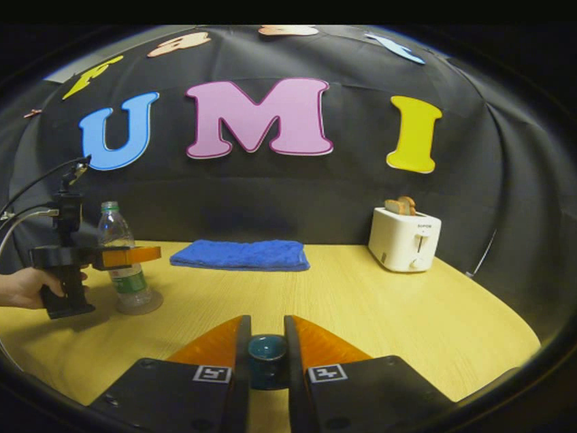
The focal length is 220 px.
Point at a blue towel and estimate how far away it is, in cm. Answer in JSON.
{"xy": [272, 254], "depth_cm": 57.2}
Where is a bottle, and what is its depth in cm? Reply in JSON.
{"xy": [115, 234], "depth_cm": 28.0}
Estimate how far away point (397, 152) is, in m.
0.50
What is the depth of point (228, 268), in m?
0.54
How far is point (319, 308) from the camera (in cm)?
35.7
